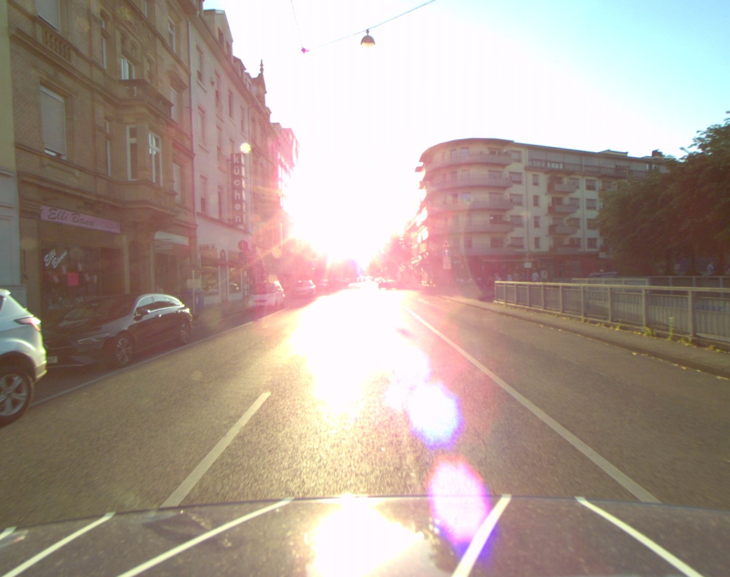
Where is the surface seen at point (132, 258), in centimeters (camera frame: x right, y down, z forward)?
(-936, -122, 1702)

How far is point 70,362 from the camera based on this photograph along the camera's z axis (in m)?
7.29

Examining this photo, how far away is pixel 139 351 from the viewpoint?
880 centimetres

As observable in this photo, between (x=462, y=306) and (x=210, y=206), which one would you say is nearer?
(x=462, y=306)

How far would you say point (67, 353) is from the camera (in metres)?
7.26

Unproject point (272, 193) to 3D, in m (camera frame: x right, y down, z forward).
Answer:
(-8.22, -8.47, 37.66)

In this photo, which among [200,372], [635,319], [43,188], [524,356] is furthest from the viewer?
[43,188]

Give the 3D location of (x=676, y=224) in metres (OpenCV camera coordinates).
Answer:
(15.96, -3.27, 21.63)

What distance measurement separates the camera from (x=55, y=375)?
7.26m

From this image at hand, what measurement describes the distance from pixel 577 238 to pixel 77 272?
61.2 m

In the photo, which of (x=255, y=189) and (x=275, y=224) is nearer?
(x=255, y=189)

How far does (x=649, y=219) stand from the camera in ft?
74.4

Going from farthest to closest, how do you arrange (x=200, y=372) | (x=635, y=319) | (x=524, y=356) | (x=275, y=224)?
(x=275, y=224) > (x=635, y=319) > (x=524, y=356) > (x=200, y=372)

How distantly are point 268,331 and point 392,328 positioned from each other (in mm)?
4226

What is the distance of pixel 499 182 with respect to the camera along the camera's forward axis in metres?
51.8

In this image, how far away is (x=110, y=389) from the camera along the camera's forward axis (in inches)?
277

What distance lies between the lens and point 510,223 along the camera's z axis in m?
52.5

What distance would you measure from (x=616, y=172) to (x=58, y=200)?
227 ft

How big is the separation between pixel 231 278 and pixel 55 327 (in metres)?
22.4

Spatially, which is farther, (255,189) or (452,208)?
(452,208)

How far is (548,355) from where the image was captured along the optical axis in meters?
8.58

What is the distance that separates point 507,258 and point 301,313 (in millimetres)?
38830

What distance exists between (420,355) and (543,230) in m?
53.7
